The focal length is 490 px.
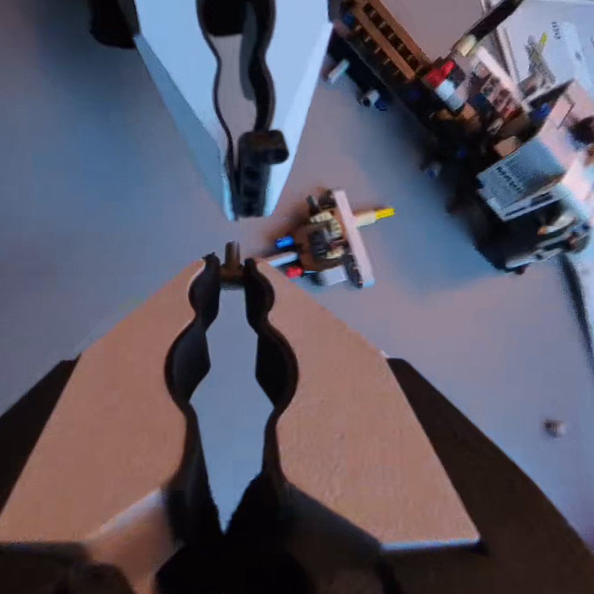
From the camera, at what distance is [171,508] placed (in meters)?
0.067

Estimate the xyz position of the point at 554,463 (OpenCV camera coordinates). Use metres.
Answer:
(0.149, 0.101, 0.313)

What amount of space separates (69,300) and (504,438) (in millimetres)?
249

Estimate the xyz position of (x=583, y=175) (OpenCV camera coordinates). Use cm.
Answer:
(13.9, -5.9, 27.0)

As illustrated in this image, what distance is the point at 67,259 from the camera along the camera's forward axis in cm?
20.2

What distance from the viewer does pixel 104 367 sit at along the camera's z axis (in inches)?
3.49

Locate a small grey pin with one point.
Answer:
(229, 257)

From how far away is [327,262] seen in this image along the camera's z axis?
0.253 metres

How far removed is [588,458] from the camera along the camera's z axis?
0.327m

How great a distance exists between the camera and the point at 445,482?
0.242 feet

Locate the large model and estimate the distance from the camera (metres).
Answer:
(507, 136), 0.285 metres

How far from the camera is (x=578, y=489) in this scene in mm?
318

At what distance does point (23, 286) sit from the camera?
19.1 centimetres

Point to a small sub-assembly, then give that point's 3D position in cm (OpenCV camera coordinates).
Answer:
(329, 244), at (1.3, -2.6, 25.5)
